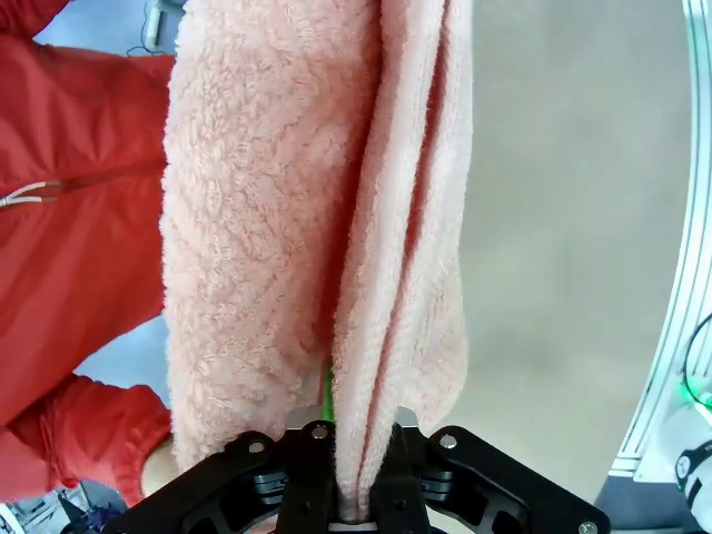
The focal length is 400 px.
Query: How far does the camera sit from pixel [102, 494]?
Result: roughly 97.3 inches
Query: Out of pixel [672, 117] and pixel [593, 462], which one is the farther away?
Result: pixel [593, 462]
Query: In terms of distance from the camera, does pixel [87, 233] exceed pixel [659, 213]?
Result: no
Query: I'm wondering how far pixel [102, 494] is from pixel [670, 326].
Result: roughly 143.9 inches
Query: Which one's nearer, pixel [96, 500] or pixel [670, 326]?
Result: pixel [670, 326]
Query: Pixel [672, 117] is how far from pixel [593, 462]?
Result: roughly 19.4 inches
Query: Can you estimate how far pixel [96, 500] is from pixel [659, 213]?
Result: roughly 154.2 inches
